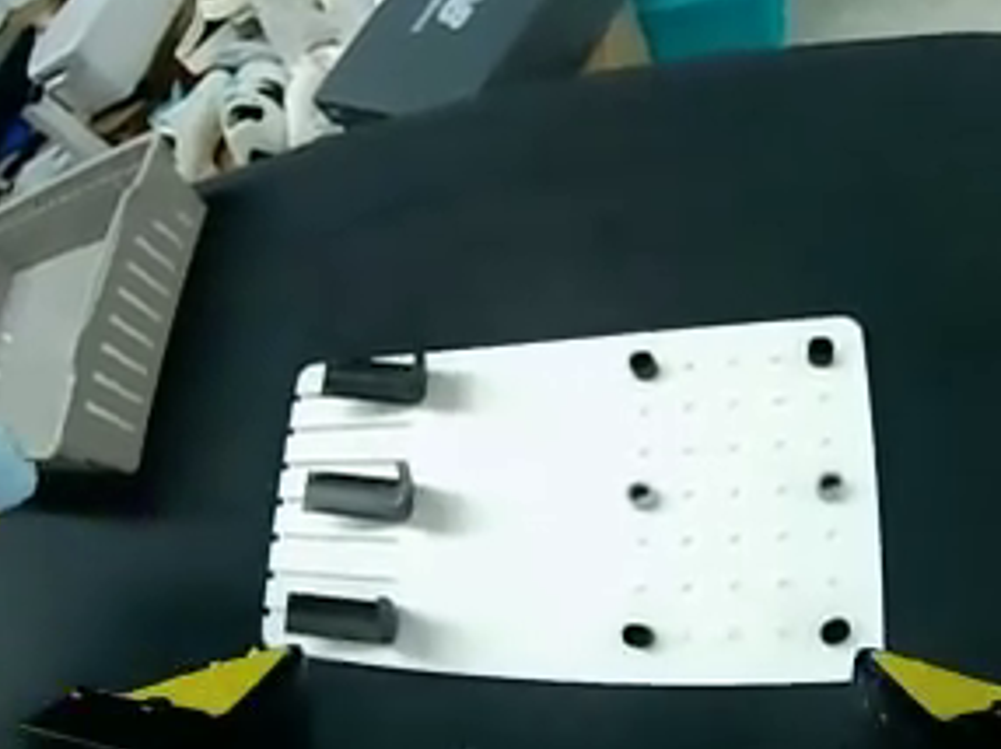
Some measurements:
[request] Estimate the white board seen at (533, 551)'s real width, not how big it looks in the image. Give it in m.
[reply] 0.156 meters.
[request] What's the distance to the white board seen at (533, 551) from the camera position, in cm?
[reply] 32.2 centimeters.
